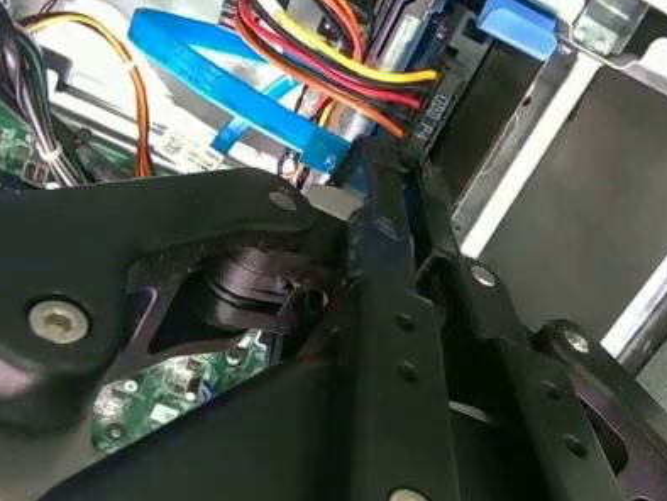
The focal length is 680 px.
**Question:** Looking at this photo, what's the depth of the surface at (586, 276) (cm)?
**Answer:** 22 centimetres.

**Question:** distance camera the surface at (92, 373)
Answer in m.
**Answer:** 0.07 metres.

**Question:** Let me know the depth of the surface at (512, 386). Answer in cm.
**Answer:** 9 centimetres.

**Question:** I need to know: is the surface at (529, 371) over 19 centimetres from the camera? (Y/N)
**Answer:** N.

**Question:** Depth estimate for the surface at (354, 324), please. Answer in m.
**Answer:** 0.09 metres.

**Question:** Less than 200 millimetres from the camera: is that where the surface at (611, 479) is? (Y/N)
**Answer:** Y.

